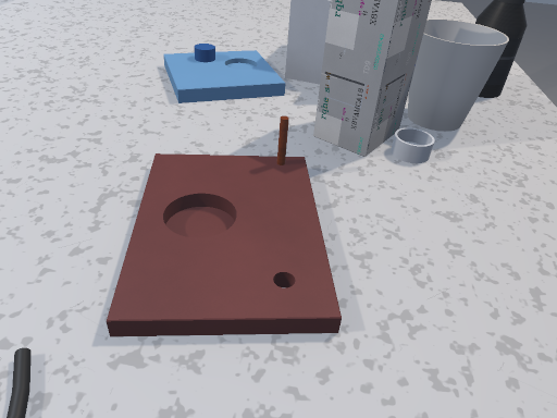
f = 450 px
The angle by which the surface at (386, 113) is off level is 90 deg.
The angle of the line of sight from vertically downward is 53 deg.
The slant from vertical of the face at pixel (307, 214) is 90 deg.
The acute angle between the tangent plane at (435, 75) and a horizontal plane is 80 deg.
